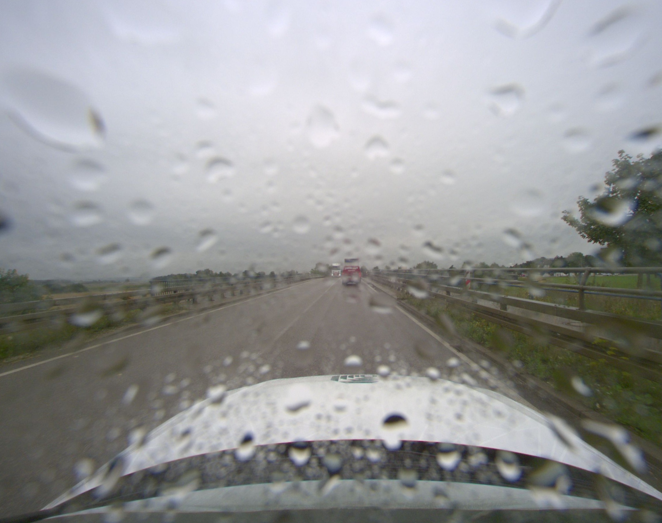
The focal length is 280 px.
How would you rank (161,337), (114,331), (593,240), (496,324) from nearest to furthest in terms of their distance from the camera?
1. (496,324)
2. (161,337)
3. (114,331)
4. (593,240)

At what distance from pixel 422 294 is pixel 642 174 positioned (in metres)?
9.84

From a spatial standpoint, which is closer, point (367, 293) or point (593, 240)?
point (593, 240)

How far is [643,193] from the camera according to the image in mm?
10302

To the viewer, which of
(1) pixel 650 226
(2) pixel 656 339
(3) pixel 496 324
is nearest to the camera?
(2) pixel 656 339

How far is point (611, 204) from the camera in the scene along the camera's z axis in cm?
1108

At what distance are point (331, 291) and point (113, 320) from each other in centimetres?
1344

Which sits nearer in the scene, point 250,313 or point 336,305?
point 250,313

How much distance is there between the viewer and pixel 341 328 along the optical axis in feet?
23.8

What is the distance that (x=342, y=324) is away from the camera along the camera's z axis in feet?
25.1

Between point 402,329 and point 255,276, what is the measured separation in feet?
59.5

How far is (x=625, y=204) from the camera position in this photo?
10.6m

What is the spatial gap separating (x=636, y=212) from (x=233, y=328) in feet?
47.1

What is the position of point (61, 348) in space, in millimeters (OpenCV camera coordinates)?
(-5418, 1738, 6079)

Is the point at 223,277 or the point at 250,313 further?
the point at 223,277

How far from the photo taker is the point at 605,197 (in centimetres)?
1083

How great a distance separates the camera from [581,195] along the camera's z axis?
1316cm

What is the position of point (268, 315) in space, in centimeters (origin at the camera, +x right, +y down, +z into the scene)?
(-205, 179, 953)

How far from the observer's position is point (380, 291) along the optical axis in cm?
1878

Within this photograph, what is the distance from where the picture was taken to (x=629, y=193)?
406 inches

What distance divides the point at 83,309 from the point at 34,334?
117 cm

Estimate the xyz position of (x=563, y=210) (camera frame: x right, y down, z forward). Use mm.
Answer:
(10861, -2355, 12535)

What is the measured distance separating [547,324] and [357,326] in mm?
4115
